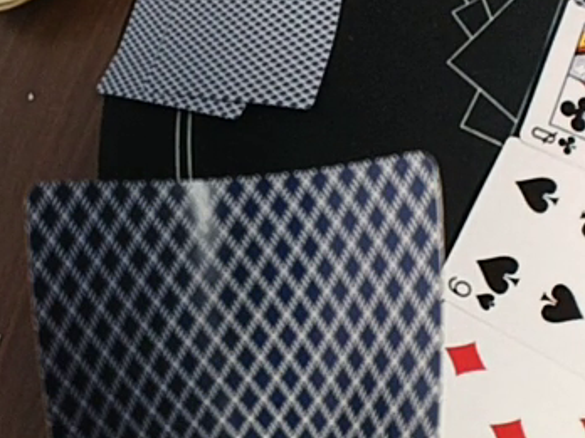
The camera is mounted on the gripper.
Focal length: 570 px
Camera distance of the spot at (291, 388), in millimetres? 66mm
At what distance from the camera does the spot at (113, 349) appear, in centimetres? 6.6cm
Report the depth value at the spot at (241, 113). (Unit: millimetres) 228mm
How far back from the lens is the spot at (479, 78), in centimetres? 19.5cm
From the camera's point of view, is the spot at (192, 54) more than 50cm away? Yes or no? no
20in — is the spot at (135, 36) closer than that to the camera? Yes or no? yes
